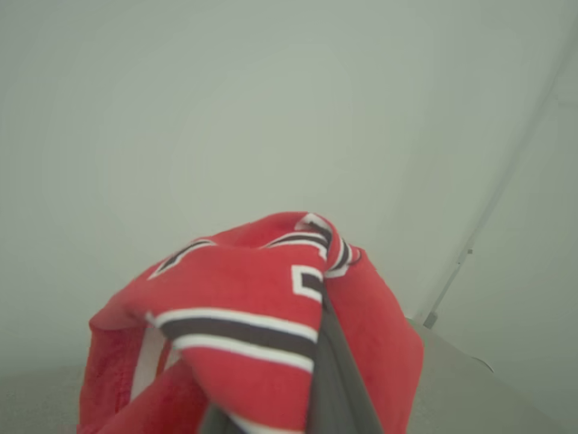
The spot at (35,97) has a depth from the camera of 12.6 inches.
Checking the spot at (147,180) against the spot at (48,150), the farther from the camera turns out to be the spot at (147,180).
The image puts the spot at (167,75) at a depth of 14.8 inches.
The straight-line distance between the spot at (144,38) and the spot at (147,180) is 6.6 inches.
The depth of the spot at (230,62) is 15.7 inches.
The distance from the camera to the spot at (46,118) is 13.1 inches.
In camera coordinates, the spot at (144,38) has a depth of 13.8 inches.
